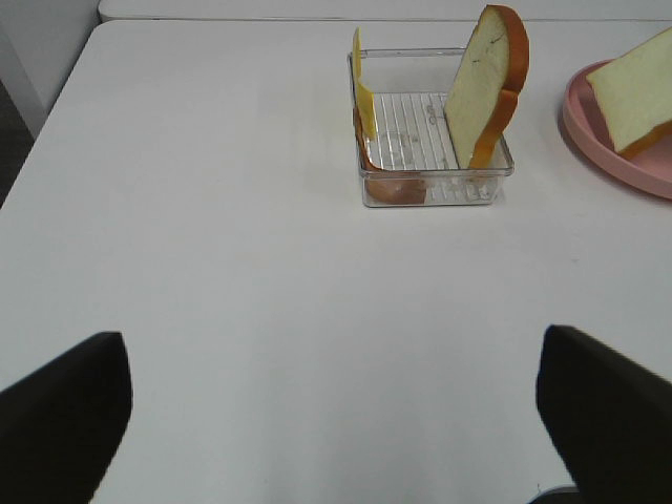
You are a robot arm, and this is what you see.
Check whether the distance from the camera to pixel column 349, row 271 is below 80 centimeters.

Yes

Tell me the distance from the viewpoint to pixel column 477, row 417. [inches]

13.9 inches

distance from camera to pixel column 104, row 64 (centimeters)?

61.7 centimeters

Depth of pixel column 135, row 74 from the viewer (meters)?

0.605 meters

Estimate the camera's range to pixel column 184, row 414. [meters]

0.350 meters

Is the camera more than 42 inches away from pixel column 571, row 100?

No

